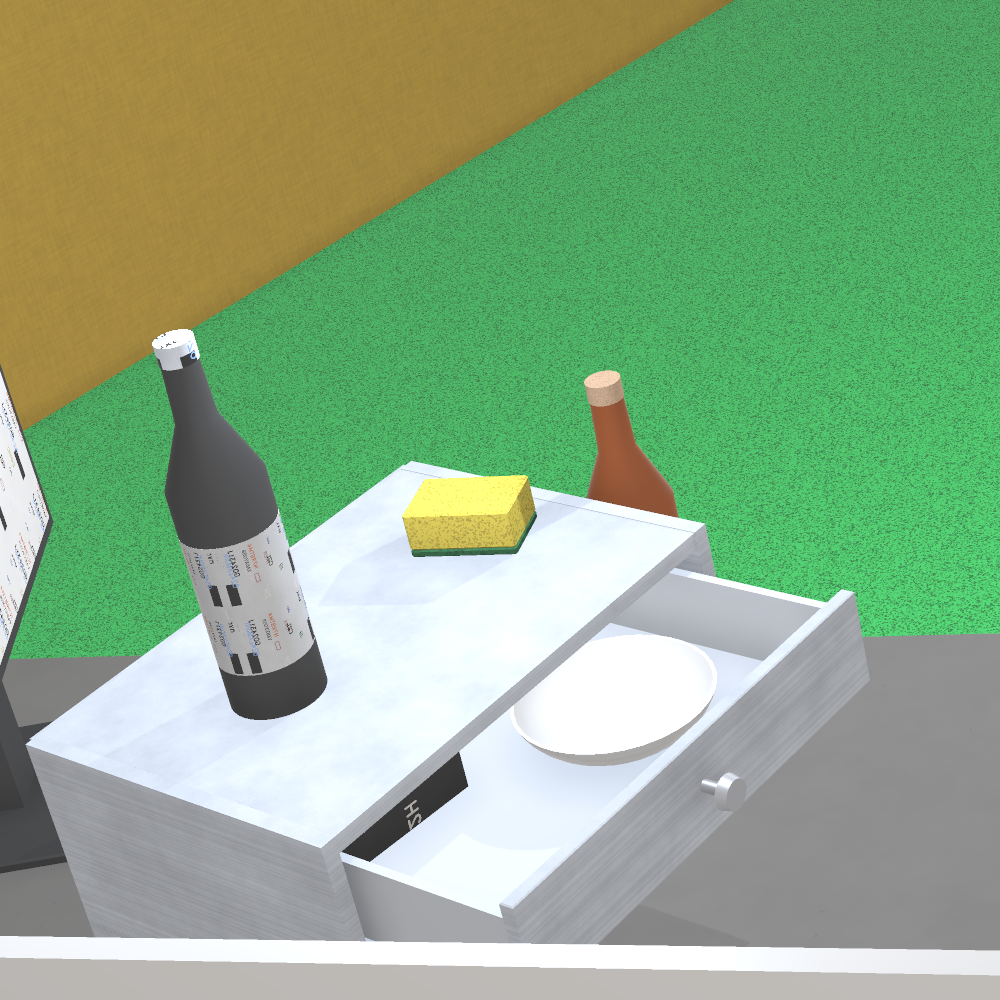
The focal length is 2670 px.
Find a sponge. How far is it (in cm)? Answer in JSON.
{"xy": [470, 516], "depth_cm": 212.2}
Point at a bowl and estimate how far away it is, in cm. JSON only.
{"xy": [617, 700], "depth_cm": 208.2}
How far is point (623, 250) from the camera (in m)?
5.09
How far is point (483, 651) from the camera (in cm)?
201.0
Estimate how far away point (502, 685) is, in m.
1.96
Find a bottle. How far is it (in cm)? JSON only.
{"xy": [235, 549], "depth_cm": 192.1}
